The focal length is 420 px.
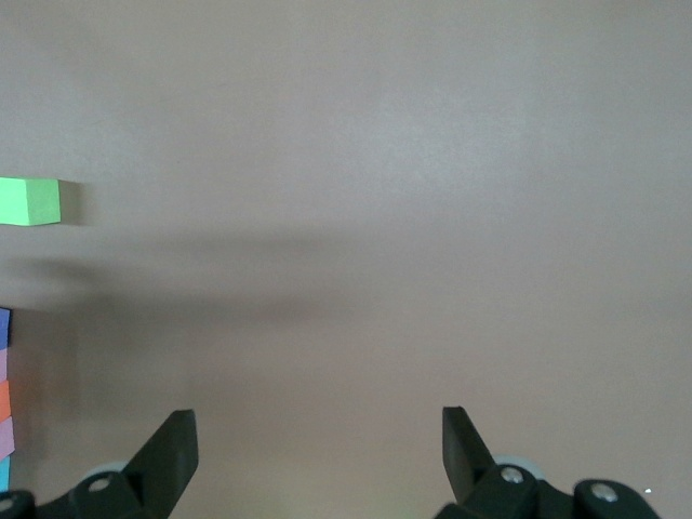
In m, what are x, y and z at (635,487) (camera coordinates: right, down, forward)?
(0.448, 0.353, 0.648)

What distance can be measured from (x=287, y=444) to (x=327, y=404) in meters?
0.093

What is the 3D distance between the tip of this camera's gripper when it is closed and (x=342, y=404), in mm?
496

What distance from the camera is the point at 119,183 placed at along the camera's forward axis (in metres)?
0.583

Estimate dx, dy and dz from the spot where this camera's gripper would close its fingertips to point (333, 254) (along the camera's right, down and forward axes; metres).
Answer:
(-0.011, -0.069, 0.431)

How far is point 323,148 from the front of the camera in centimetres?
57.0

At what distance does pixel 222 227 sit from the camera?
23.29 inches

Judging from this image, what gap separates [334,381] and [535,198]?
15.35 inches

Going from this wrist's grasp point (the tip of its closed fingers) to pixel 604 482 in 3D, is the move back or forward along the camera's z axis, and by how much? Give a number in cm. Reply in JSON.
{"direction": "back", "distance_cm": 6.7}

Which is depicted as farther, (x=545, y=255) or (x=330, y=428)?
(x=330, y=428)

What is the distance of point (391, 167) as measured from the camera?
572 millimetres

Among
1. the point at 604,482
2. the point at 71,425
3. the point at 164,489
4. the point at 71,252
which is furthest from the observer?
the point at 71,425

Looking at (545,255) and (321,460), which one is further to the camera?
(321,460)

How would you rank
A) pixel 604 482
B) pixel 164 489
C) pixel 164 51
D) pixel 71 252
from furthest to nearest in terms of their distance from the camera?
pixel 71 252 > pixel 164 51 > pixel 164 489 > pixel 604 482

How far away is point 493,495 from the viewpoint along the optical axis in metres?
0.098

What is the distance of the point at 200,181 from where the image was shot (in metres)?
0.581

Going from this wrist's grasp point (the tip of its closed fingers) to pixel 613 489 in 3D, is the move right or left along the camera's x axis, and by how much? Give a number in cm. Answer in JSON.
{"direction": "right", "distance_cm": 7.1}

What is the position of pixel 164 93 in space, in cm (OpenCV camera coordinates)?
(-24.8, -22.7, 56.1)

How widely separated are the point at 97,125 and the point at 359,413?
0.557 m

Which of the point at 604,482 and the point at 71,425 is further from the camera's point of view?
the point at 71,425

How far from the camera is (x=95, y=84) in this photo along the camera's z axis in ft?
1.838

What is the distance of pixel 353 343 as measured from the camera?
0.617 metres

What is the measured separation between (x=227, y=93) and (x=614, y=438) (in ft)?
2.494

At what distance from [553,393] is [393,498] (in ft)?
0.982

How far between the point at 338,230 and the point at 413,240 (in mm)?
106

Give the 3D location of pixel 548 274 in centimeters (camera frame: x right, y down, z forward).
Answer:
(28.5, 1.8, 59.3)

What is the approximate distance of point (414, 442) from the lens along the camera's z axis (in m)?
0.643
